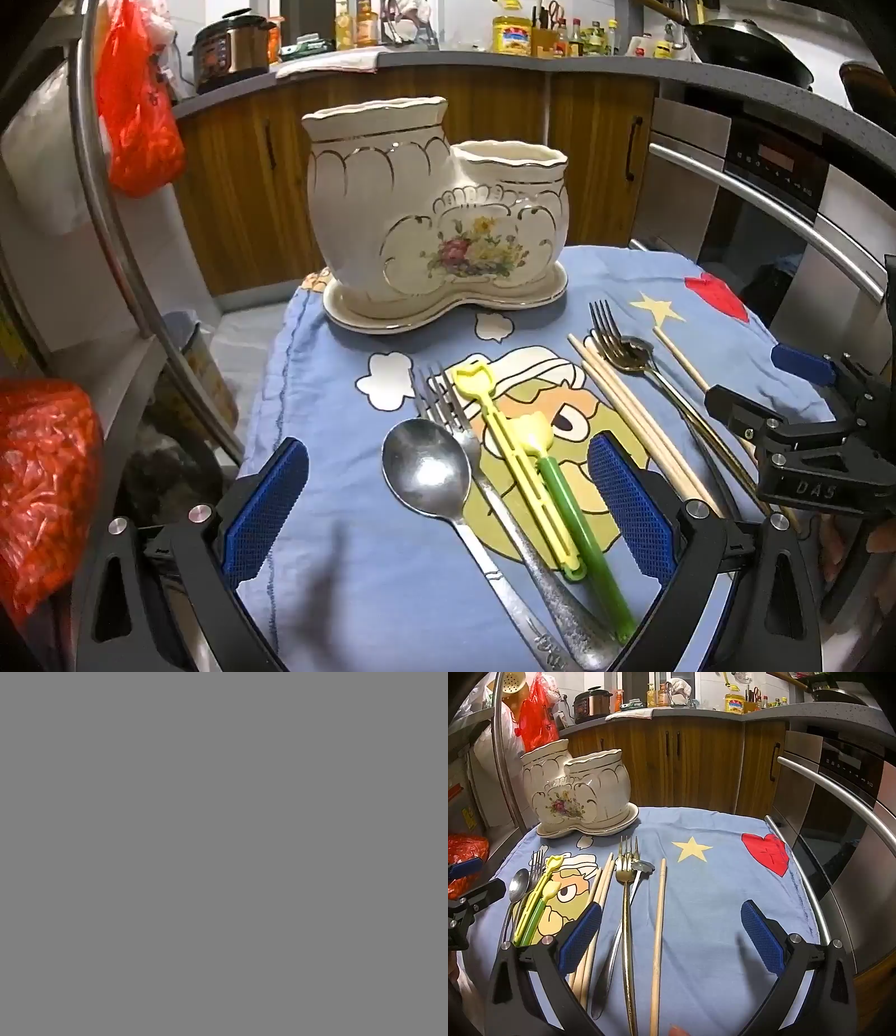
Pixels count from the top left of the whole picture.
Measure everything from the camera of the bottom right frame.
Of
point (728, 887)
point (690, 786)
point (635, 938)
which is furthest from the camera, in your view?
point (690, 786)

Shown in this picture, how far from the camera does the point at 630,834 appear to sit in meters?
0.239

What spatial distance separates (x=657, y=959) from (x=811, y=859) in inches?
16.96

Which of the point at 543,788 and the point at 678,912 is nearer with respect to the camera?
the point at 678,912

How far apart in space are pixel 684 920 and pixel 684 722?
0.989 m

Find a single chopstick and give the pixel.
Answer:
(660, 924)

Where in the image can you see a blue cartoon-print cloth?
(714, 896)

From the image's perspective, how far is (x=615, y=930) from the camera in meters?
0.134

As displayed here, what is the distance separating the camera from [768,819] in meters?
0.493

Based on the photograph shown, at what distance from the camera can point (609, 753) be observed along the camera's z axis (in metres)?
0.169

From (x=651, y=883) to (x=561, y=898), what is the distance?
0.340ft

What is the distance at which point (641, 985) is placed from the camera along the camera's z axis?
0.324ft

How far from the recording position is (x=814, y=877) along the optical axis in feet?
1.006

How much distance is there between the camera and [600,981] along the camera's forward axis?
0.323 feet

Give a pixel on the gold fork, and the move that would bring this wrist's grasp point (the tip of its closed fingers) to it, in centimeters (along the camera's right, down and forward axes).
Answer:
(626, 890), offset (-4.4, -0.2, 3.4)

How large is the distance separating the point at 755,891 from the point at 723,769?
0.947m

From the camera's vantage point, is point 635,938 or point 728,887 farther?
point 728,887

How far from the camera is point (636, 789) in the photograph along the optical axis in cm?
104.5

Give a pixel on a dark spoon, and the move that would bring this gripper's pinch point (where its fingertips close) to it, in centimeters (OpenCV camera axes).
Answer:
[641,866], offset (-3.2, -2.4, 5.7)

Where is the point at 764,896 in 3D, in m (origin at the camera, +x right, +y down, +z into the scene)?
(0.097, 0.042, 0.153)

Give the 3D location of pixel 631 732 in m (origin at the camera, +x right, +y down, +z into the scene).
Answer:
(-0.222, -0.711, 0.796)
